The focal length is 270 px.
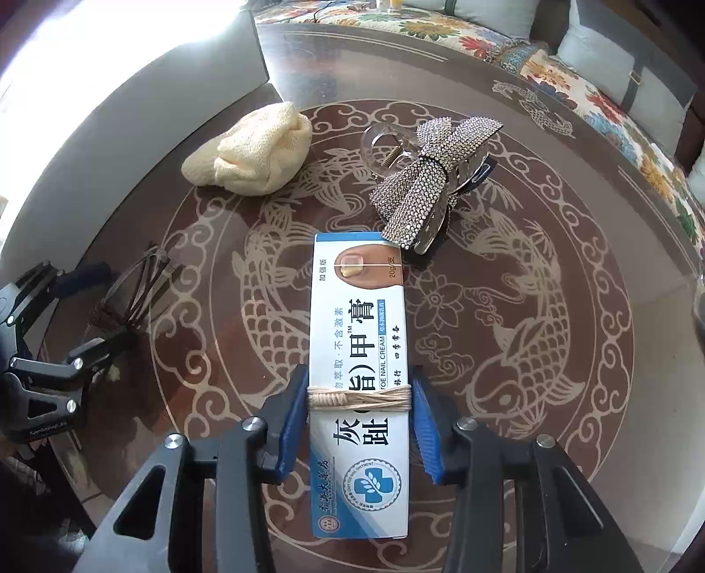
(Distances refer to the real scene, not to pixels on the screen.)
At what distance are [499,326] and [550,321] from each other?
0.122 ft

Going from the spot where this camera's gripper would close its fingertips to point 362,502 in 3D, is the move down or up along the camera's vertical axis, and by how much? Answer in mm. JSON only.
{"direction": "down", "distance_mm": 42}

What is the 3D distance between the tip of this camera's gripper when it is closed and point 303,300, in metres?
0.048

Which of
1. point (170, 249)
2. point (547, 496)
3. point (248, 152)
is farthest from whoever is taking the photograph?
point (170, 249)

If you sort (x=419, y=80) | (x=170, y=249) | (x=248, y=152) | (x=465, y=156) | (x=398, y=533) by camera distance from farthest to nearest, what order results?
(x=419, y=80), (x=170, y=249), (x=248, y=152), (x=465, y=156), (x=398, y=533)

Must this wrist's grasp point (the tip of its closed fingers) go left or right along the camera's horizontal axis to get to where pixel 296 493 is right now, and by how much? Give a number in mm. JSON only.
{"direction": "left", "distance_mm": 31}

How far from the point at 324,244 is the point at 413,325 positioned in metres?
0.057

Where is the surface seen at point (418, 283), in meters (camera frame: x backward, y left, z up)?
(-0.137, -0.032, 0.010)

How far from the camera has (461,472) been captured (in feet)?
0.200

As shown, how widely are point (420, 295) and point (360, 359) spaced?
5.1 cm

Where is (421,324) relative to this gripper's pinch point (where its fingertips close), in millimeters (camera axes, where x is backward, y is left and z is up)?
(-2, -30, 26)

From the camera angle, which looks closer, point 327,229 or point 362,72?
point 327,229

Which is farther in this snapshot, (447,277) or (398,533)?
(447,277)

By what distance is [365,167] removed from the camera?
0.163m

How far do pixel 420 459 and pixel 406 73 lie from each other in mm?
332

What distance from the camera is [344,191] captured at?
15.7 cm

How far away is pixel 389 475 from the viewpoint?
0.090 meters

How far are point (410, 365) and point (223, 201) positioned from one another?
157 millimetres

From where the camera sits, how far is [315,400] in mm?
101

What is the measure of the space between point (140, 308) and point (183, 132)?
0.191m

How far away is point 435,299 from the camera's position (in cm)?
13.5

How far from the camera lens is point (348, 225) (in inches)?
5.87

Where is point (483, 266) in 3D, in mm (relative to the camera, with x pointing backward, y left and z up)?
(-139, -70, 20)

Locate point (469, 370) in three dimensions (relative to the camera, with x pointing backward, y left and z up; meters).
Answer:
(-0.123, -0.056, -0.033)

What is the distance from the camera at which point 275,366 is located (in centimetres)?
12.8

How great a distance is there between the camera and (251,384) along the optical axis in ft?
0.412

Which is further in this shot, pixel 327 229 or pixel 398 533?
pixel 327 229
